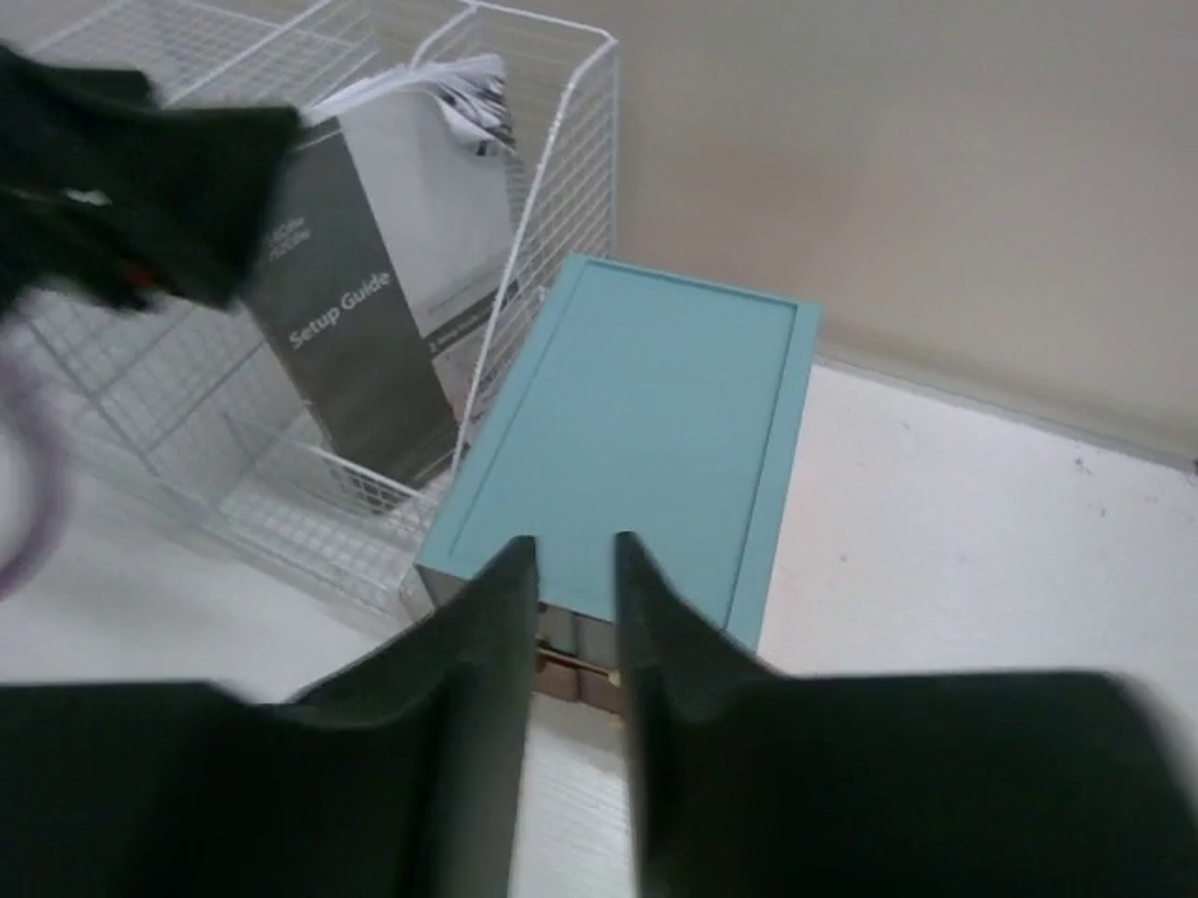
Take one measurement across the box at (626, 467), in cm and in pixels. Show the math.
Real size: about 16.0 cm
Edge pixels: (478, 436), (784, 501)
Size in pixels = sqrt((784 - 478)^2 + (501 - 436)^2) = 313 px
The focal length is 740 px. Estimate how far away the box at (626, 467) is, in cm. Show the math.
Distance = focal length * real size / size in pixels = 740 * 16.0 / 313 = 37.8 cm
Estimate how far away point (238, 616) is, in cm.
48.4
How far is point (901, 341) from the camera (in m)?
0.604
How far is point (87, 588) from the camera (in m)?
0.493
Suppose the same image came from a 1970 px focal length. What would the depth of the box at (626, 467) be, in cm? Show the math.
Distance = focal length * real size / size in pixels = 1970 * 16.0 / 313 = 100.7 cm
